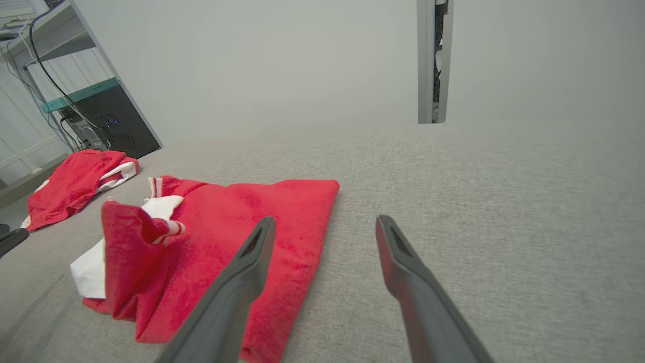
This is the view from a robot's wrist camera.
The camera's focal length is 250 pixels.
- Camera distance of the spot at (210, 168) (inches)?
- 14.9 in.
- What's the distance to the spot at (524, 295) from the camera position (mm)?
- 137 mm.
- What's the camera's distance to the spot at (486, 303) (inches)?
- 5.4 in.
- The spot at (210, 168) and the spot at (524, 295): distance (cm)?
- 38.6 cm.
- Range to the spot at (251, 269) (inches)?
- 3.1 in.
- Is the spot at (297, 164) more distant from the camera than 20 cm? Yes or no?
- Yes.
